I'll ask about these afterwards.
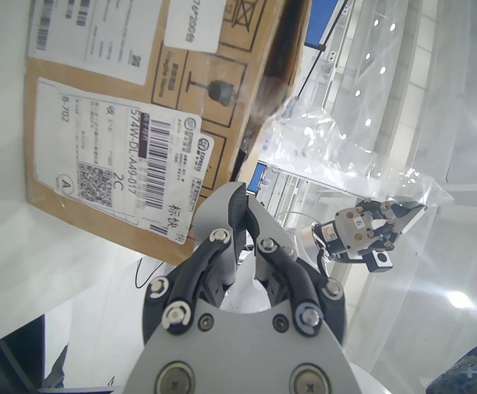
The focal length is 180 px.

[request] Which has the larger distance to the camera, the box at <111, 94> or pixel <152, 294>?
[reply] The box at <111, 94>
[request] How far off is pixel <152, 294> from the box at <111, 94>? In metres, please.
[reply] 0.112 m
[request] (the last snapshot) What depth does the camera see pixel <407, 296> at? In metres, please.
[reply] 3.435 m
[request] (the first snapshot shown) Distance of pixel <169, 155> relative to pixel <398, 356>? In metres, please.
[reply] 5.370 m
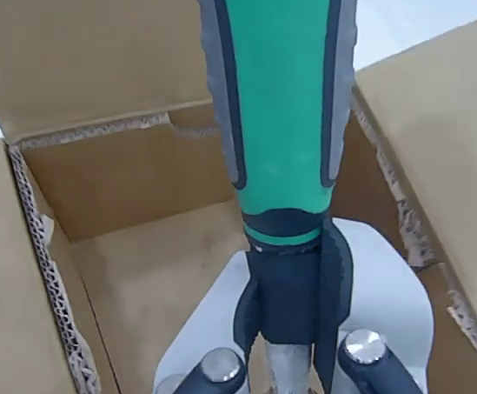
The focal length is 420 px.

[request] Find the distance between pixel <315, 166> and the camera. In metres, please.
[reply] 0.094 m
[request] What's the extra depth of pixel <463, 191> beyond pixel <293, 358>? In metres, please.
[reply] 0.157 m
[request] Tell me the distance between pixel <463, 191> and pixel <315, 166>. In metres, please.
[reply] 0.227 m
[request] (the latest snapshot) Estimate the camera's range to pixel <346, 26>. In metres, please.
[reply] 0.079 m
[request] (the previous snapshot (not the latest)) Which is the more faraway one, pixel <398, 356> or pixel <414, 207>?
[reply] Pixel <398, 356>
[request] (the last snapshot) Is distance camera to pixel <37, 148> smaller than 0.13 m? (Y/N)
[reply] N
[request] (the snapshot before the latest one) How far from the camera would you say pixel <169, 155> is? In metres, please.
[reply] 0.106 m
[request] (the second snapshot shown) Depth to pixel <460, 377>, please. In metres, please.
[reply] 0.285 m
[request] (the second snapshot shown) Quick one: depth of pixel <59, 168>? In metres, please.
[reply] 0.285 m
